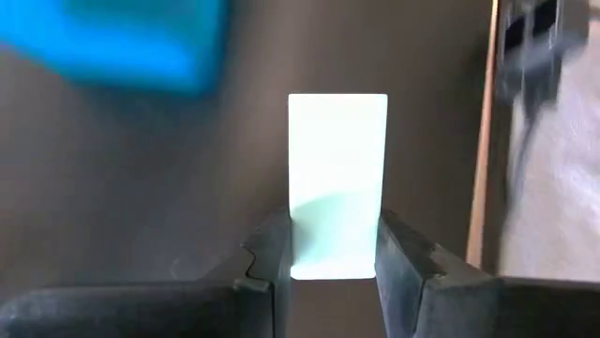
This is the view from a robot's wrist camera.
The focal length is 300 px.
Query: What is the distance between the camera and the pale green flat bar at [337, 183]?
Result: 9.2 cm
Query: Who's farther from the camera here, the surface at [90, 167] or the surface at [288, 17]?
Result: the surface at [288, 17]
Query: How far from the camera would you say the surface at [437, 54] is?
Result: 23.7 cm
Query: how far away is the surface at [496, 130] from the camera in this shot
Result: 23.1 cm
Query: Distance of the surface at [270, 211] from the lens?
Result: 20.4 cm
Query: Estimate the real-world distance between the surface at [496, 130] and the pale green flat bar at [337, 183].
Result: 19.9 cm
